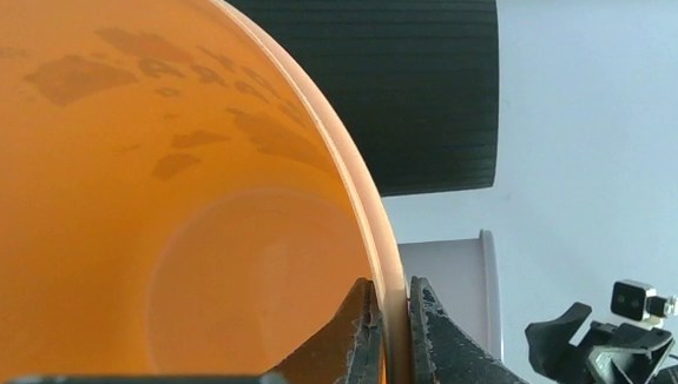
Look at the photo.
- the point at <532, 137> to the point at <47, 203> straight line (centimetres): 84.4
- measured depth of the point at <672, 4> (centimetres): 84.5
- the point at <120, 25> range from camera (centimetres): 17.2
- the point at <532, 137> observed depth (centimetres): 91.5
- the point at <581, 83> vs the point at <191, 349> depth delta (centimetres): 66.4
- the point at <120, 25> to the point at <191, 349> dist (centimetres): 13.1
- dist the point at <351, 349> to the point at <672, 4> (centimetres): 101.4
